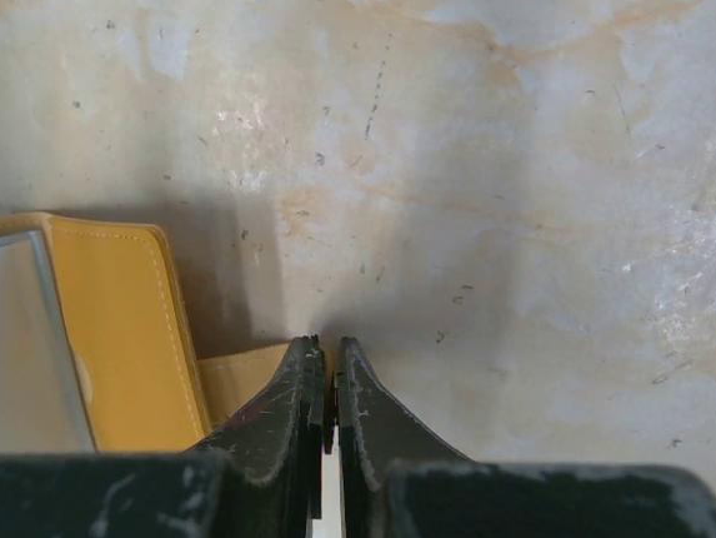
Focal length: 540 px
I need to know which of the surface at <56, 222> and the surface at <684, 329> is farther from the camera. Answer: The surface at <56, 222> is the more distant one.
Relative to the camera, is the surface at <397, 44> farther off than the surface at <273, 204>? Answer: No.
How long would a straight line from the surface at <361, 95> to the surface at <143, 60> be? Answer: Somewhere around 6.4 centimeters.
how far is the surface at <576, 110> from the surface at <56, 222> in real life Answer: approx 14.6 centimeters
The surface at <684, 329> from the surface at <273, 204>, distance? Answer: 10.4 centimeters
What's the distance from my viewpoint to the surface at <143, 60>? Answer: Estimated at 14.6 centimeters.
For this image, determine the depth of the surface at <361, 95>. Answer: Close to 13.0 centimeters.
depth from camera for the surface at <576, 110> Answer: Looks like 11.7 centimeters.
